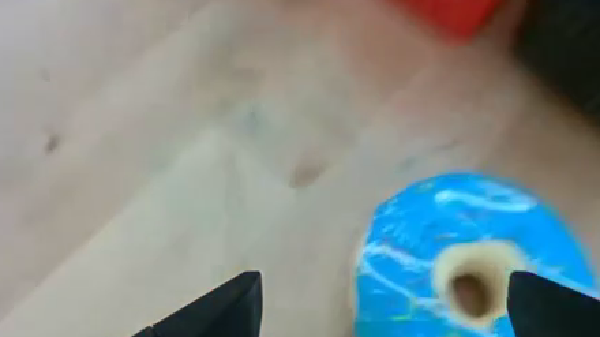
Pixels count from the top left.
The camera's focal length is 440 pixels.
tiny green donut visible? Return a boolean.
False

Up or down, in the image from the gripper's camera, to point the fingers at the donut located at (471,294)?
Down.

